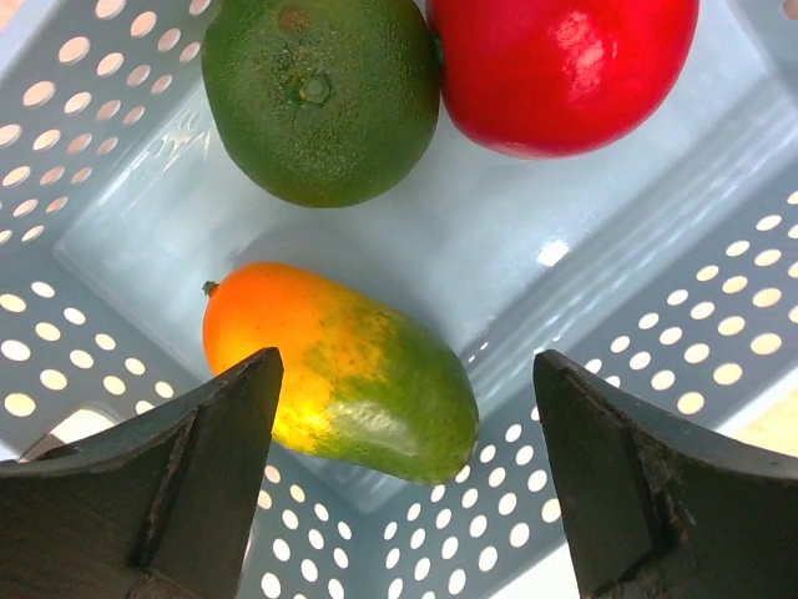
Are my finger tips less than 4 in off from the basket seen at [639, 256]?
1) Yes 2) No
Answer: 2
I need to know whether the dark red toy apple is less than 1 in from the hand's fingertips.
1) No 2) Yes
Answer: 1
